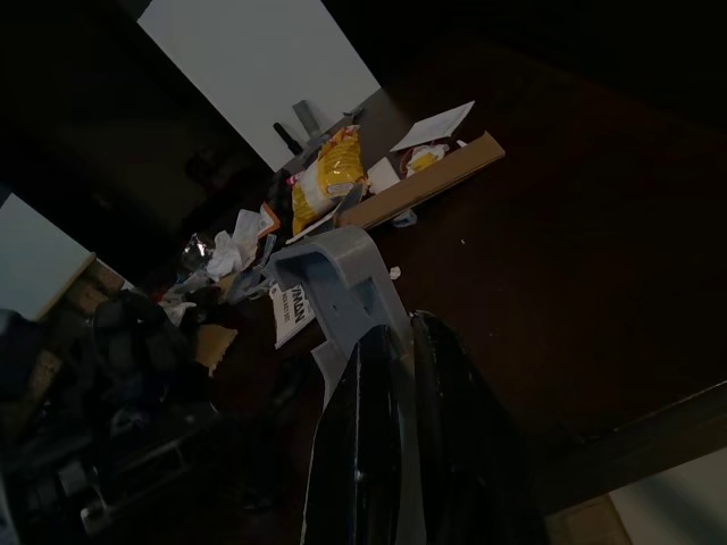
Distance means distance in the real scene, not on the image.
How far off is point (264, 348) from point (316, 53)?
2.266 feet

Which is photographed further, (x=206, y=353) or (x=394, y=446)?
(x=206, y=353)

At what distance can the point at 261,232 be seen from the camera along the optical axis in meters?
0.513

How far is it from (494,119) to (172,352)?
35.4cm

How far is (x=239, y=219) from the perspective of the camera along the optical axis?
0.568 m

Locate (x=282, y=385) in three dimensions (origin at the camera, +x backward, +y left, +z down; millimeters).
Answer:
(-299, 53, 79)

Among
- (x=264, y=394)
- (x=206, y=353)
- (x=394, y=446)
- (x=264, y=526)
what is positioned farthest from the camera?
(x=206, y=353)

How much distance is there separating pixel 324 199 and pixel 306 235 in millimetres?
44

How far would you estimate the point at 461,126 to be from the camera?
435 millimetres

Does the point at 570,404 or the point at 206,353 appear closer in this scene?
the point at 570,404

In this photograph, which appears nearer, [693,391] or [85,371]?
[693,391]

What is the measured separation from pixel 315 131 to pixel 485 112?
2.045ft

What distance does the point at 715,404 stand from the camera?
0.151m

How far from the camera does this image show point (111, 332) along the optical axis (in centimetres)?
39.4

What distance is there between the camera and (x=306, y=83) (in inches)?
36.35

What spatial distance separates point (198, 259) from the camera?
0.571 m

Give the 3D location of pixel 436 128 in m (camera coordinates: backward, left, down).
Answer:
(-0.467, -0.075, -0.139)

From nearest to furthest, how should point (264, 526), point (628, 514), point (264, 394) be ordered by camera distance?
point (264, 526) → point (264, 394) → point (628, 514)

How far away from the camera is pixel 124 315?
0.401 m

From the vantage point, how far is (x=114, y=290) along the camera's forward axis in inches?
23.68

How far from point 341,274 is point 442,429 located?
0.040 m

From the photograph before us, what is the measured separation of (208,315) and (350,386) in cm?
47.2

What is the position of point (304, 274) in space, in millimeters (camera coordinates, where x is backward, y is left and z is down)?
(-145, 18, 3)
